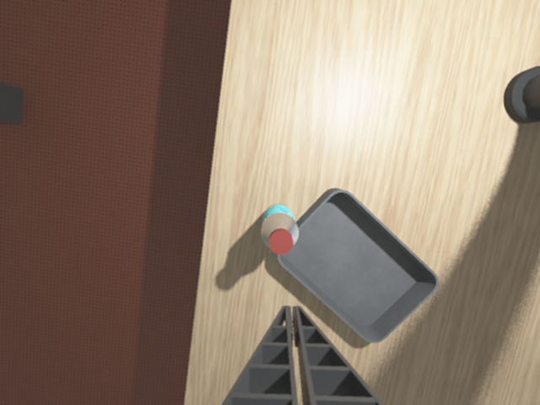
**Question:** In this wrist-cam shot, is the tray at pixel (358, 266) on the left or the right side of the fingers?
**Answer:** right

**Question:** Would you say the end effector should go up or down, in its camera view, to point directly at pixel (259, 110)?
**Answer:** up

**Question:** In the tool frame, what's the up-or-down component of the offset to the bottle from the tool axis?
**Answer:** up 0.6 centimetres

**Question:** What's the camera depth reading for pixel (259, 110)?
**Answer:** 46.1 centimetres

